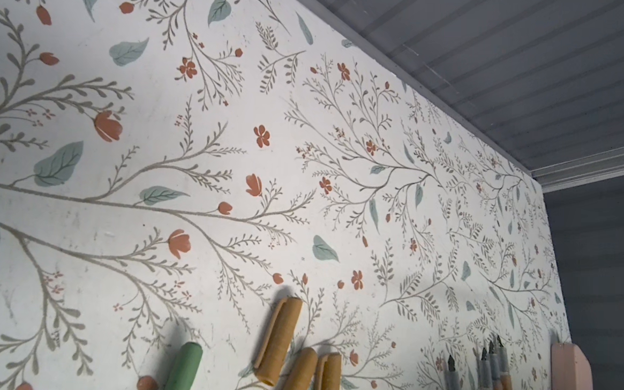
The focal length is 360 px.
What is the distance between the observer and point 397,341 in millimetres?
342

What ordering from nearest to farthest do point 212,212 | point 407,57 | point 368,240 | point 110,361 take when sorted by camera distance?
point 110,361, point 212,212, point 368,240, point 407,57

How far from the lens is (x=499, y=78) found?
0.570 metres

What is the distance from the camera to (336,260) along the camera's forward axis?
305 millimetres

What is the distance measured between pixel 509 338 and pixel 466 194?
7.36 inches

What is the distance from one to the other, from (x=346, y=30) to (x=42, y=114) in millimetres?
335

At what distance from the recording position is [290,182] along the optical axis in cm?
28.6

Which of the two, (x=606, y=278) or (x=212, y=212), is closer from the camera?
(x=212, y=212)

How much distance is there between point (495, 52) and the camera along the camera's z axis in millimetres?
520

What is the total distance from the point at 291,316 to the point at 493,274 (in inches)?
15.35

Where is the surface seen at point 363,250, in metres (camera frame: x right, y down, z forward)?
(0.042, 0.048, 0.335)

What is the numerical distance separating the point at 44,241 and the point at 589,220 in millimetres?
918

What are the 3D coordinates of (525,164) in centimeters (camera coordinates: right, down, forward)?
(41.6, -5.2, 84.2)

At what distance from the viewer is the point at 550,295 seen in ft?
2.282

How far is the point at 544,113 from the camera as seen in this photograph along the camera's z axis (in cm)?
66.3

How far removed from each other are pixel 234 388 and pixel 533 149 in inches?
29.48

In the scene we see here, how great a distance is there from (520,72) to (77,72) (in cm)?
55.5

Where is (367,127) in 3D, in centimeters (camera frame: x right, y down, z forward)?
(5.1, -6.3, 39.0)

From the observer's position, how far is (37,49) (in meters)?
0.166

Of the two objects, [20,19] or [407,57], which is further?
[407,57]

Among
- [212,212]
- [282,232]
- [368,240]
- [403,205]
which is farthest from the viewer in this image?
[403,205]

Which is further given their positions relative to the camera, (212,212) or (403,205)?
(403,205)

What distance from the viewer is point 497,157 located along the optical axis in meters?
0.664
